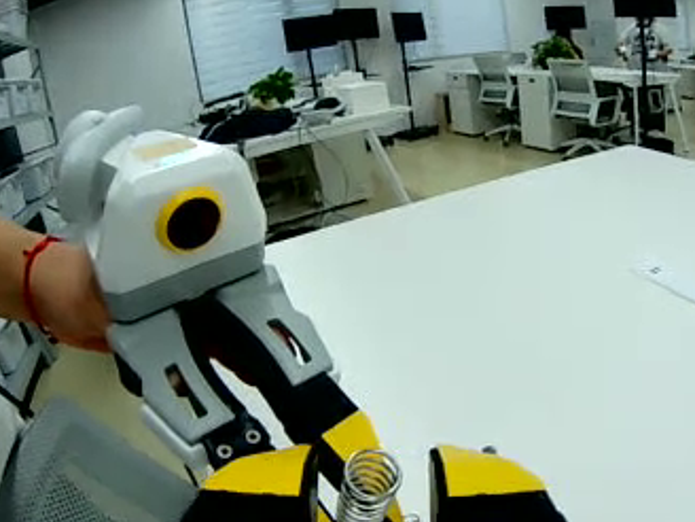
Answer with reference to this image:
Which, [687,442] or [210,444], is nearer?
[210,444]

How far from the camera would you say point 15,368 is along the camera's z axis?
1.629 m

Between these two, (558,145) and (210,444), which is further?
(558,145)

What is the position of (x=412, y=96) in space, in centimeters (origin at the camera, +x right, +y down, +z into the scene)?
(73.5, -189.9, 488.4)

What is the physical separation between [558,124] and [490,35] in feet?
7.142

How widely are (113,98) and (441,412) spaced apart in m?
4.679

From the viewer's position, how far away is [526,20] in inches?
194.24

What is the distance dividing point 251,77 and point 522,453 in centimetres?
464.4

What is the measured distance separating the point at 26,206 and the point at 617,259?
297.2 centimetres

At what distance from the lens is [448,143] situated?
4.533 meters

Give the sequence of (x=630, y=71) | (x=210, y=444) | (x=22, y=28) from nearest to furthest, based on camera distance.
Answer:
1. (x=210, y=444)
2. (x=22, y=28)
3. (x=630, y=71)

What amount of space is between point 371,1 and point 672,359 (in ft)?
16.446

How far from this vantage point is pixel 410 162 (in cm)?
410.5

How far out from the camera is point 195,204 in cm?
15.8

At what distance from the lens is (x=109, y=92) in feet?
12.729

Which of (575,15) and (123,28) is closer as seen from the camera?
(123,28)

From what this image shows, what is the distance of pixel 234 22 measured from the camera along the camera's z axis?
13.354 feet

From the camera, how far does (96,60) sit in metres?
3.729

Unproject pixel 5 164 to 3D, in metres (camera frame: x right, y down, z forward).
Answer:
(-2.161, -0.568, 2.148)

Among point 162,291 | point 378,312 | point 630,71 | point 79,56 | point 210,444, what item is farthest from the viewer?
point 79,56

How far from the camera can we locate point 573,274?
1.823 feet

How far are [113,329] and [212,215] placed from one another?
6.6 cm

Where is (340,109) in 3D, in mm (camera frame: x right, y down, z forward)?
(-46, -807, 2288)
